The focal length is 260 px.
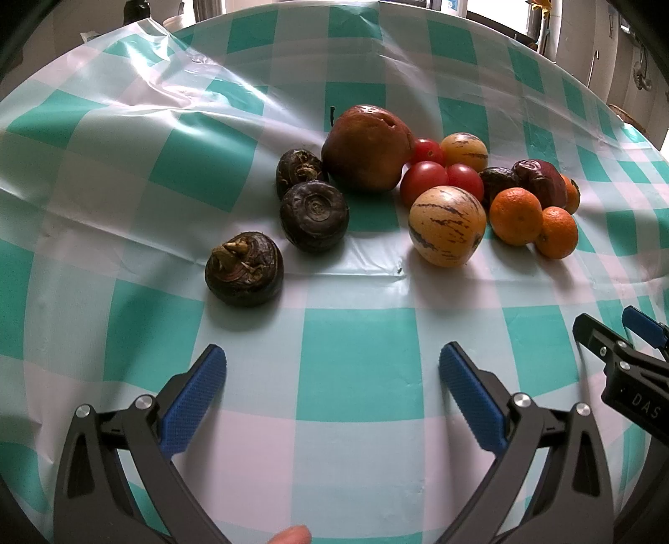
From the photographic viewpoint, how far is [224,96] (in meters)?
0.165

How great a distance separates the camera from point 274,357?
0.376ft

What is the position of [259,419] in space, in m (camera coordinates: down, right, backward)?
(0.063, -0.032, -0.097)

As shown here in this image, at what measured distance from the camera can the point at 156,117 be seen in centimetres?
9.8

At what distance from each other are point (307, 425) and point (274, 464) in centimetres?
2.4

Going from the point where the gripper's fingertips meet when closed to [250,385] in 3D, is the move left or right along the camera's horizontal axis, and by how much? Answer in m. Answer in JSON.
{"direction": "left", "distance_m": 0.038}

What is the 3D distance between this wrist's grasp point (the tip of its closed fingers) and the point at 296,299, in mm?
29

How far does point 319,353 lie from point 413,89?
0.243 meters

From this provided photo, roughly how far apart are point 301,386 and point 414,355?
0.055 meters

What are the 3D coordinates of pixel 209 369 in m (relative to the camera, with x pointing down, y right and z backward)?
(0.039, -0.052, -0.093)

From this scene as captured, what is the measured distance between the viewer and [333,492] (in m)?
0.078

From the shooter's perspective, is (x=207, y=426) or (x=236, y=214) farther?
(x=236, y=214)

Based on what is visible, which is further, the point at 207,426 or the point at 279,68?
the point at 279,68

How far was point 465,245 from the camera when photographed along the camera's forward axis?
0.389 ft

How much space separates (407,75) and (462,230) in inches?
7.37

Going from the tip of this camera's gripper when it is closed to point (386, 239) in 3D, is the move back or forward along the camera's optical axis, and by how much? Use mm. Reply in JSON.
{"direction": "forward", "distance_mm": 28}

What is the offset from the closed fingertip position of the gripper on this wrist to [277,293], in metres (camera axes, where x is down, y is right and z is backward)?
(-0.025, -0.030, -0.004)

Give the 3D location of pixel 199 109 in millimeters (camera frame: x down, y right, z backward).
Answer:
(-112, -91, -130)

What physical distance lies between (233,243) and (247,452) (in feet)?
0.324

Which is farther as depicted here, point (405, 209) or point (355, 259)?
point (405, 209)

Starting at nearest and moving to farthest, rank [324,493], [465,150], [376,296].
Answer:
[324,493] < [376,296] < [465,150]

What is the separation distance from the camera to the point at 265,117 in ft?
0.592

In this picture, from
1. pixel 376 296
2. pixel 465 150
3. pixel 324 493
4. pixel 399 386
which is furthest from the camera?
pixel 465 150

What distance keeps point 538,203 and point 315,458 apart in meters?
0.204

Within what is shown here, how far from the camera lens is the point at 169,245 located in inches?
4.82

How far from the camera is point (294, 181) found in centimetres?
15.0

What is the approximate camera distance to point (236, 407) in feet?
0.328
